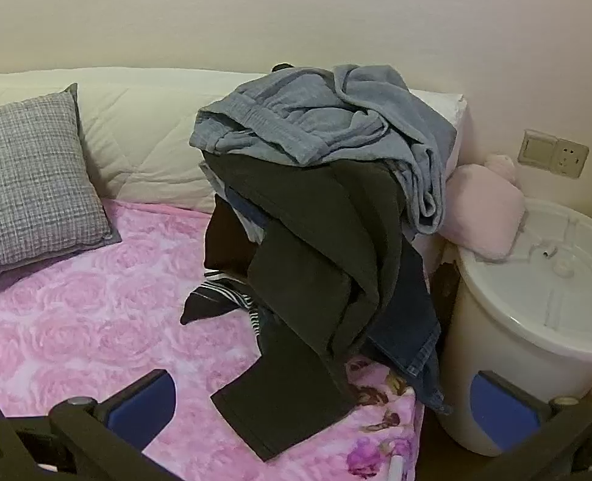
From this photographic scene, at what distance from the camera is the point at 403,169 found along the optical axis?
676 millimetres

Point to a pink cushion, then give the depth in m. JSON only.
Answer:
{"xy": [482, 213], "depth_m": 0.876}

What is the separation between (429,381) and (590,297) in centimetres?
40.6

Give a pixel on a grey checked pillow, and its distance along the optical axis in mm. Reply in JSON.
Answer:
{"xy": [7, 181], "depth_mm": 806}

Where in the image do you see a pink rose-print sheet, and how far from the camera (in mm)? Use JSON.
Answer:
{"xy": [80, 316], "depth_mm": 779}

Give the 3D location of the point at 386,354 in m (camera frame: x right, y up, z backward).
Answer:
(0.130, -0.165, -0.658)

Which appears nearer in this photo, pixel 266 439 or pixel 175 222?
pixel 266 439

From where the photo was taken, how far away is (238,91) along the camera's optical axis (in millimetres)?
738

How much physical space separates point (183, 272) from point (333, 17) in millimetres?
615

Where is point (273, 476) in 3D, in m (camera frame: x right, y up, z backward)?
(-0.034, -0.299, -0.545)

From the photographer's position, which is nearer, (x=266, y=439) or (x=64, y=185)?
(x=266, y=439)

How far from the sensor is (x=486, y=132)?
97.9 centimetres

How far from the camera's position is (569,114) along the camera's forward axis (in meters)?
0.898

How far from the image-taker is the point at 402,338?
26.21 inches

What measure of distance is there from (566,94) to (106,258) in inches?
40.78

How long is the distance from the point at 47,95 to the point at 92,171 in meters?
0.220

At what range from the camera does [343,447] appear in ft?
1.870

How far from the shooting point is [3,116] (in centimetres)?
85.0

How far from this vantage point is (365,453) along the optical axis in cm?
55.7

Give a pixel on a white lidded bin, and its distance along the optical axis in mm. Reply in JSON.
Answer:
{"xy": [549, 303], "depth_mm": 769}
